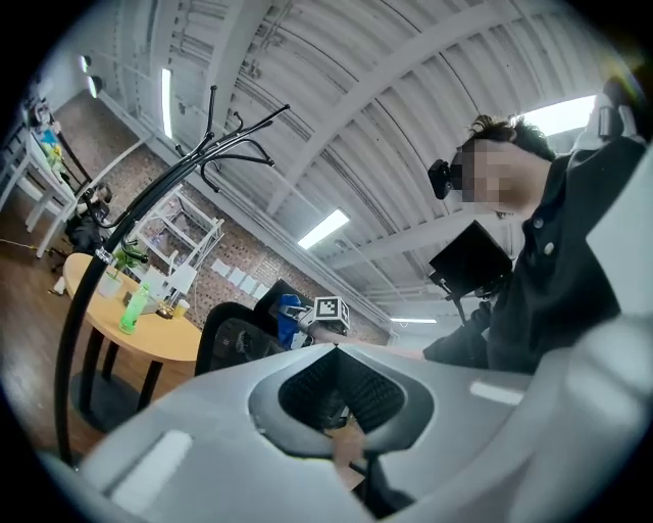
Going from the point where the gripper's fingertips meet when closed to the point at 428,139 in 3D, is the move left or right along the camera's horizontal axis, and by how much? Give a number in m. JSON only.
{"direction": "right", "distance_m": 0.955}

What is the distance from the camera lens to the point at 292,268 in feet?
10.888

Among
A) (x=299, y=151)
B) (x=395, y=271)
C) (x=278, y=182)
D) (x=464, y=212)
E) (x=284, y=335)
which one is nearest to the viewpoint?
(x=284, y=335)

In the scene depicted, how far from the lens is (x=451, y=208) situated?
1583mm

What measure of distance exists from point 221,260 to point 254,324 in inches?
109.07

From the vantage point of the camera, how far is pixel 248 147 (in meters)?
1.765

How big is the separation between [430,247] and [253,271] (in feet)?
10.374

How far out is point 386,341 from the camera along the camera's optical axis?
4741 millimetres

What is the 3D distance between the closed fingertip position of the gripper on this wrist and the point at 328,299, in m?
0.277

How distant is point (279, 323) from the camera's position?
16.12 inches

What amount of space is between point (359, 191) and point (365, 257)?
1.076m

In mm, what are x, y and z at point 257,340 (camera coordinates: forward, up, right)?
(386, -215, -206)

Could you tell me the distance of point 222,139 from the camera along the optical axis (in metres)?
0.390

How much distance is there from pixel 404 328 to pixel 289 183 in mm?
4825

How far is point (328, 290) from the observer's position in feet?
12.332

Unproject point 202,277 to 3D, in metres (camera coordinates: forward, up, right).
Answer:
(2.242, -0.224, -2.237)

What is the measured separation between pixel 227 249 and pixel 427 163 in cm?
333.4

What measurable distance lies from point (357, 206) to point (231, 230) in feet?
7.907

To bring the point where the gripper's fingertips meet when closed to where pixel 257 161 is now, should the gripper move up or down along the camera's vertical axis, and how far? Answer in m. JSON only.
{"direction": "up", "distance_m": 0.417}

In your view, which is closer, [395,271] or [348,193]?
[348,193]

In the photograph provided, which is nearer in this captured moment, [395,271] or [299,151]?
[299,151]

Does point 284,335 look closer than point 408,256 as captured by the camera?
Yes

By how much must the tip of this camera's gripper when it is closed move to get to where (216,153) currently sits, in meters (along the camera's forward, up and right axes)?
(0.284, 0.437, -0.402)

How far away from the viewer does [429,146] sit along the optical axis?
1175 millimetres

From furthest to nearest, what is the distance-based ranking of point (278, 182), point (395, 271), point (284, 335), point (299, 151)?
point (395, 271) → point (278, 182) → point (299, 151) → point (284, 335)

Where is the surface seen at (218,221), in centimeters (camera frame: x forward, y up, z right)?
(207.2, 68.3, -175.6)

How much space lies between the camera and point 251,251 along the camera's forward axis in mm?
2862
